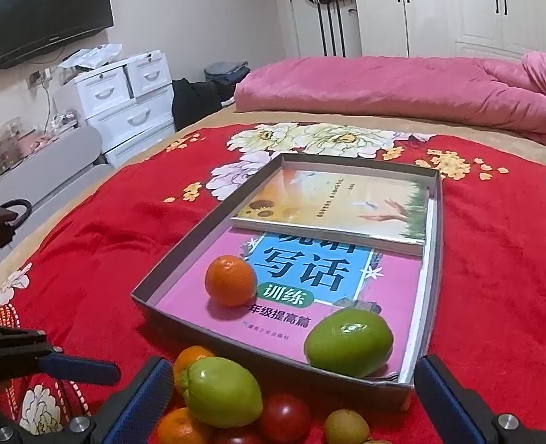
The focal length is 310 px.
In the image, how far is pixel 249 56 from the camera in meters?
2.65

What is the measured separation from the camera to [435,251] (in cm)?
23.9

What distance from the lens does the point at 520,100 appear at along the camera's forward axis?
0.51m

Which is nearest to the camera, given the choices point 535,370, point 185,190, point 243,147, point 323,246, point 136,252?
point 535,370

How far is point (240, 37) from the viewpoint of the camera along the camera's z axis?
8.169ft

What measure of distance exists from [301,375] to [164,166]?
1.612 ft

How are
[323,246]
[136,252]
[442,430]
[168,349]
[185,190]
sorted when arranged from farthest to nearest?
1. [185,190]
2. [136,252]
3. [323,246]
4. [168,349]
5. [442,430]

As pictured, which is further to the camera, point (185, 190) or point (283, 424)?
point (185, 190)

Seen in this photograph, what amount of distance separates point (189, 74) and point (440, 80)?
198.5 cm

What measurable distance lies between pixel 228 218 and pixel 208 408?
234mm

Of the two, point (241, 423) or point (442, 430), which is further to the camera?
point (241, 423)

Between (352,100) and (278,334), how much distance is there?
2.134 ft

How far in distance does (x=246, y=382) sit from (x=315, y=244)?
17.0cm

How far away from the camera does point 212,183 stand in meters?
0.44

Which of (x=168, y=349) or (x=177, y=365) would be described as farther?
(x=168, y=349)

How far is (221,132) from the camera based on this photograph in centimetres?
64.6

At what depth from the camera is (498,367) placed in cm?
14.8

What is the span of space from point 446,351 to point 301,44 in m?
3.62

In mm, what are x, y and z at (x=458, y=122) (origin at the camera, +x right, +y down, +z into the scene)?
(430, -255, 605)

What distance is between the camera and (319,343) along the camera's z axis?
0.534ft

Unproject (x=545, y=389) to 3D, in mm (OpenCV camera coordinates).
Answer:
(184, 104, 119)

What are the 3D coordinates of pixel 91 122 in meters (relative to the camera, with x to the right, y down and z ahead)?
(-0.837, -0.490, 1.194)

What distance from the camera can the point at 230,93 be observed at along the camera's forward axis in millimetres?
1883
